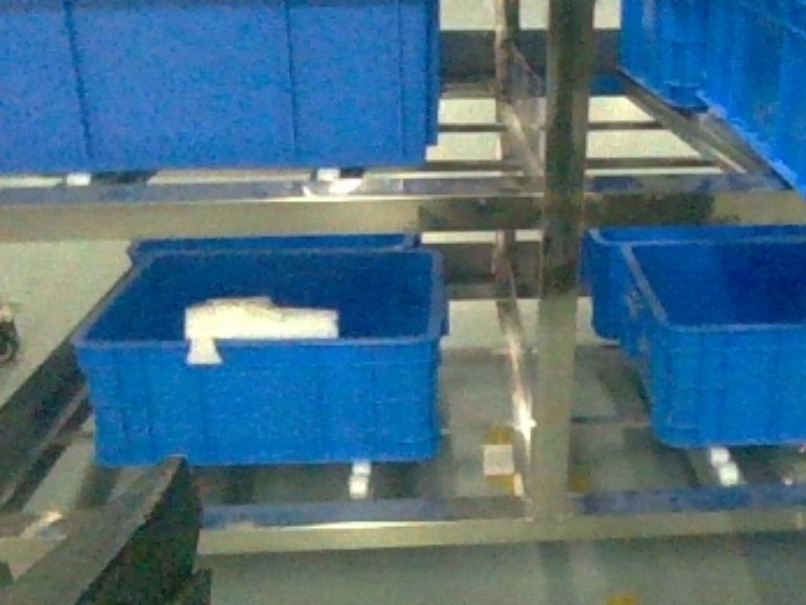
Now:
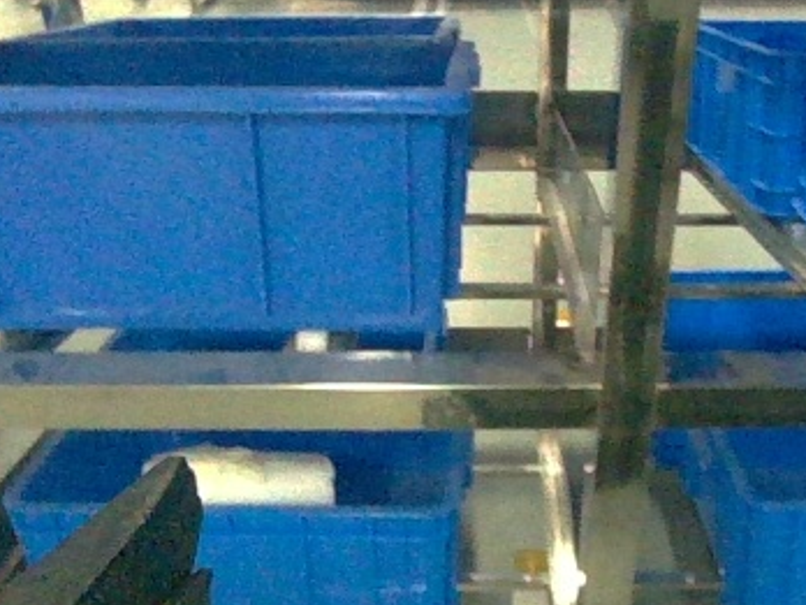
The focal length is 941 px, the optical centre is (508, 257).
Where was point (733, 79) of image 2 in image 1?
[653, 7]
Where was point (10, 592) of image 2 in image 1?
on the gripper
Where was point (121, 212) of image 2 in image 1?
[186, 76]
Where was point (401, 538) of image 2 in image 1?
[394, 361]
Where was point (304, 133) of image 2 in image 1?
[322, 13]
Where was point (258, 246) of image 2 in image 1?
[288, 101]
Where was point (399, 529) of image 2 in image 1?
[392, 353]
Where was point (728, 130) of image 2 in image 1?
[650, 48]
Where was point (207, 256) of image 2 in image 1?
[250, 109]
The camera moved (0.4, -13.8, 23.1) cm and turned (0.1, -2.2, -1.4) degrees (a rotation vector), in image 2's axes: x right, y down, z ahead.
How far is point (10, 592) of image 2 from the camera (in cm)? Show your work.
Same point in image 1: it moves with the camera, so can't triangulate
Depth by eye ~ 7.9 cm
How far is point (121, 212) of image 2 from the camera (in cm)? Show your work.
Same point in image 1: (186, 76)
Lens distortion: small
With the camera's turn undone = (186, 76) rotated by (-0.1, 2.2, 1.4) degrees = (230, 73)
Shift in y = 73 - 212 = -139 px
Pixels from centre = 73 - 257 = -184 px
Depth = (focal length * move down - pixels from centre * move ahead) / shift = (941 * (-13.8) - (-184) * 23.1) / (-139) = (-12985.8 - (-4250.4)) / (-139) = -8735.4 / (-139) = 62.8 cm
